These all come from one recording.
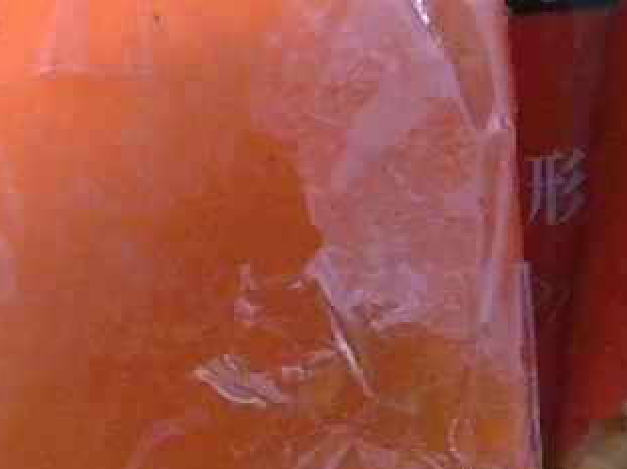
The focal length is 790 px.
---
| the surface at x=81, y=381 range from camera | 0.090 m |
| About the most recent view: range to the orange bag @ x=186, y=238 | 0.090 m |
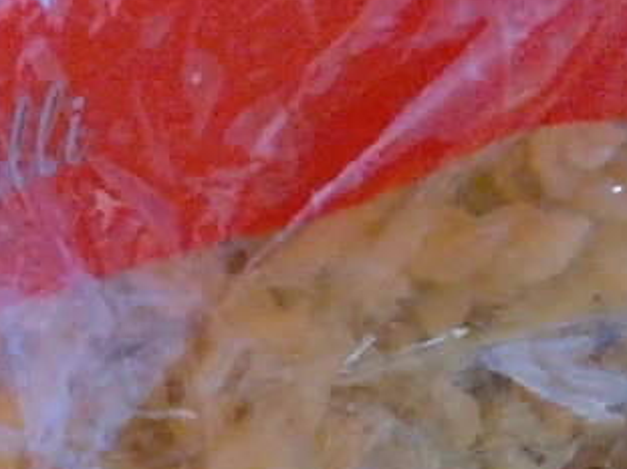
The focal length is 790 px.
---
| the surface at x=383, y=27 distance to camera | 0.072 m |
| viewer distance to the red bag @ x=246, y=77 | 0.074 m |
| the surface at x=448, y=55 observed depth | 0.073 m |
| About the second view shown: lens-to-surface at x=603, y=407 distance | 0.082 m |
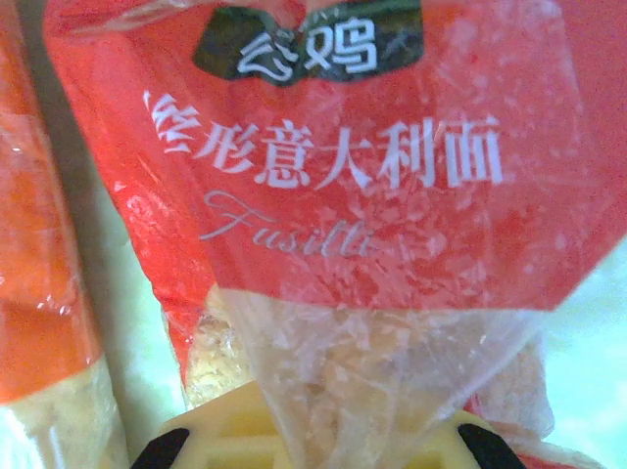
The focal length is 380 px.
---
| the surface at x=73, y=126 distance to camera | 0.152 m |
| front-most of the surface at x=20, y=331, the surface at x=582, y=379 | the surface at x=20, y=331 |
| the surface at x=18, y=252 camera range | 0.123 m |
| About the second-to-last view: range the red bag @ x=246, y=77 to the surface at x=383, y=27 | 0.013 m |
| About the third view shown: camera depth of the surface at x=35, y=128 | 0.127 m |
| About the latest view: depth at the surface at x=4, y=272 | 0.120 m |
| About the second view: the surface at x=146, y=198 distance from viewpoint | 0.078 m |
